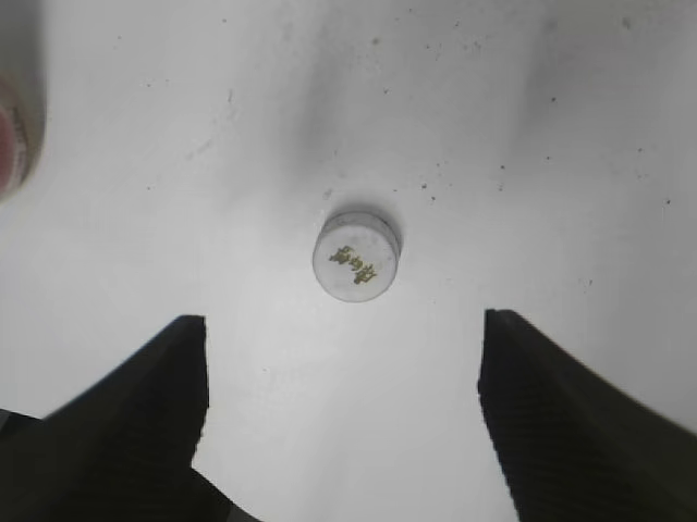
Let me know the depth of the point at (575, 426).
7.7 cm
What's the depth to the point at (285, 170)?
17.8 cm
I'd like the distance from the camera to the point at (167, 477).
9.7 cm
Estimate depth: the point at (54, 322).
20.9 cm
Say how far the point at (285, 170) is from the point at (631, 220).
11.3 cm
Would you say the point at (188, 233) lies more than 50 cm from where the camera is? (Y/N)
N
